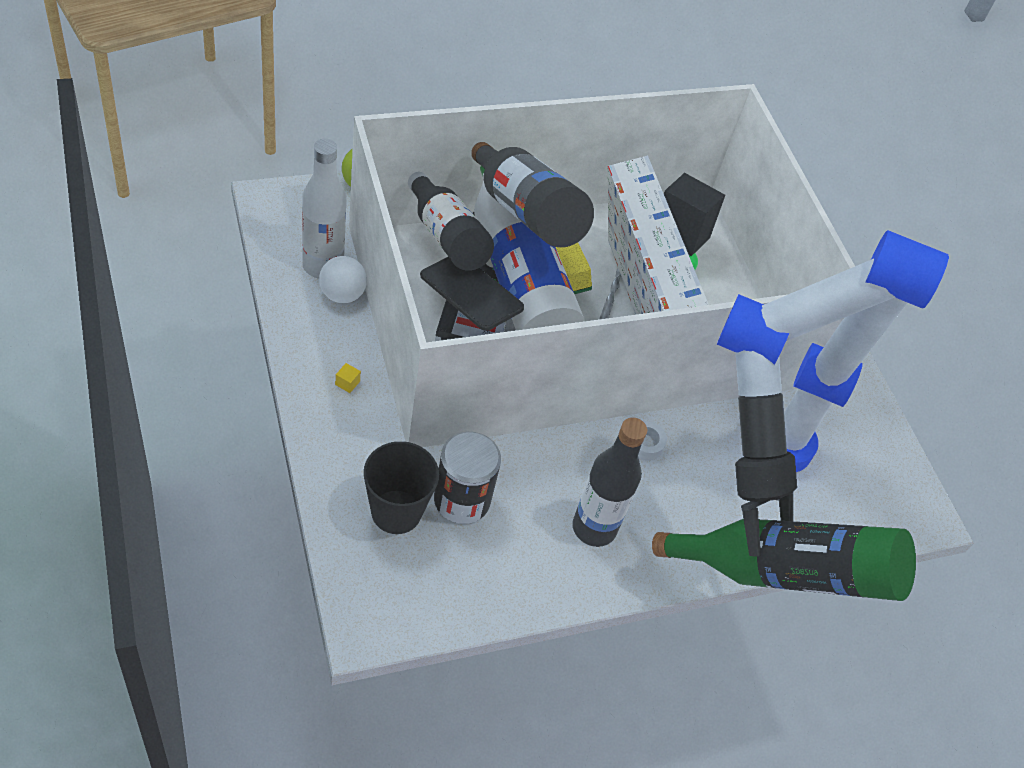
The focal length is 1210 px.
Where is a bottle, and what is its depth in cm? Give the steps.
Location: (323, 211)
Edges: (302, 208), (345, 208)
Apparent size = 345 − 302 = 43 px
Physical size ≈ 5.8 cm
Depth = focal length × physical size ÷ apparent size = 1210 × 5.8 ÷ 43 = 163.2 cm
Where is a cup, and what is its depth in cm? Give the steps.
Location: (399, 484)
Edges: (377, 524), (415, 444)
Apparent size = √((415 − 377)² + (524 − 444)²) = 89 px
Physical size ≈ 10.8 cm
Depth = focal length × physical size ÷ apparent size = 1210 × 10.8 ÷ 89 = 146.8 cm
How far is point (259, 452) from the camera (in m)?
2.538
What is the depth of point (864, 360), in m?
1.797
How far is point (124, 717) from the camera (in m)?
2.178
